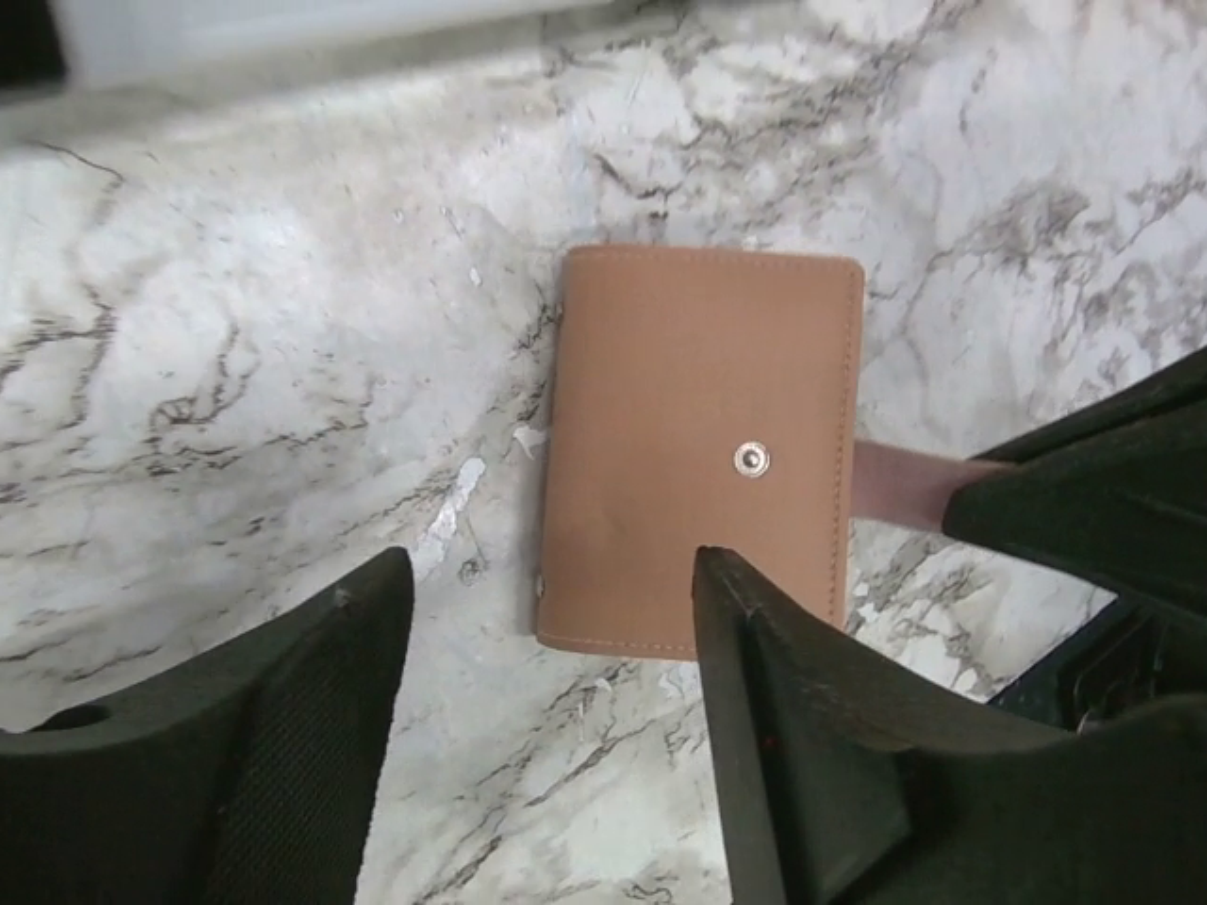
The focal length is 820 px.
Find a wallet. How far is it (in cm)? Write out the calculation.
Pixel: (710, 334)
Edges: (687, 658), (712, 249)
Size in the image = √((712 − 687)² + (658 − 249)²) = 410 px
Real size ≈ 10.4 cm
Distance from the camera = focal length × real size ÷ size in the image = 820 × 10.4 ÷ 410 = 20.8 cm
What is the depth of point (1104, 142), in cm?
39.1
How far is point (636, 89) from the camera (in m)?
0.231
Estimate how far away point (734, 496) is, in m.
0.206
